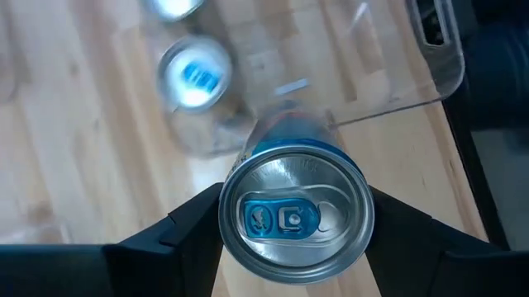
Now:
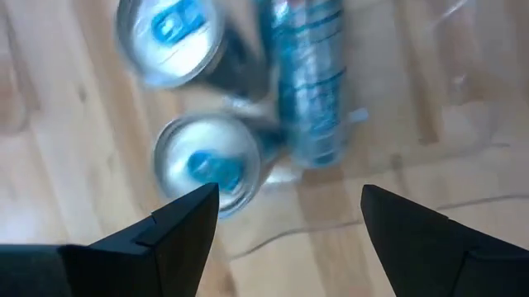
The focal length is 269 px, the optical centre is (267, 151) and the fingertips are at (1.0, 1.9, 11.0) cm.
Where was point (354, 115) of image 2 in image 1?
[298, 83]
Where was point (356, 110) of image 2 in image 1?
[299, 80]
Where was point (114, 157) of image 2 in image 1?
[99, 121]
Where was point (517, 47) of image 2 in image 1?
[399, 42]
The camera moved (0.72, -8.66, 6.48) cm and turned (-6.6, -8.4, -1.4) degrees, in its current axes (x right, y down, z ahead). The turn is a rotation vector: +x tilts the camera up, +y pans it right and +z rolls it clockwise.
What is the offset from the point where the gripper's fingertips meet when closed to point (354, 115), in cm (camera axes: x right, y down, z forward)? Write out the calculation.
Match in image 1: (298, 83)
Lens distortion: small
Corrected for the turn = (298, 83) rotated by (6.6, 8.4, 1.4) degrees = (343, 48)
Shift in y = 48 - 115 = -67 px
Pixels from centre = 48 - 151 = -103 px
Depth = (focal length * move down - pixels from centre * move ahead) / shift = (269 * (-8.66) - (-103) * 6.48) / (-67) = (-2329.54 - (-667.44)) / (-67) = -1662.1 / (-67) = 24.8 cm
Right of the camera = (x - centre x) * depth / focal length = (354 - 267) * 24.8 / 269 = 8.0 cm
Down from the camera = (y - centre y) * depth / focal length = (115 - 151) * 24.8 / 269 = -3.3 cm
From the fingertips = (right, down, depth) - fingertips = (8.0, -3.3, 24.8) - (1.0, 1.9, 11.0) = (7.0, -5.2, 13.8) cm
Is that point where the fingertips would close? no
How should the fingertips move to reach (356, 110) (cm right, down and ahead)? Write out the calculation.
Match in image 1: (299, 80)
Lens distortion: small
Corrected for the turn = (299, 80) rotated by (6.6, 8.4, 1.4) degrees = (344, 44)
Shift in y = 44 - 110 = -66 px
Pixels from centre = 44 - 151 = -107 px
Depth = (focal length * move down - pixels from centre * move ahead) / shift = (269 * (-8.66) - (-107) * 6.48) / (-66) = (-2329.54 - (-693.36)) / (-66) = -1636.18 / (-66) = 24.8 cm
Right of the camera = (x - centre x) * depth / focal length = (356 - 267) * 24.8 / 269 = 8.2 cm
Down from the camera = (y - centre y) * depth / focal length = (110 - 151) * 24.8 / 269 = -3.8 cm
From the fingertips = (right, down, depth) - fingertips = (8.2, -3.8, 24.8) - (1.0, 1.9, 11.0) = (7.2, -5.7, 13.8) cm
Is that point where the fingertips would close? no
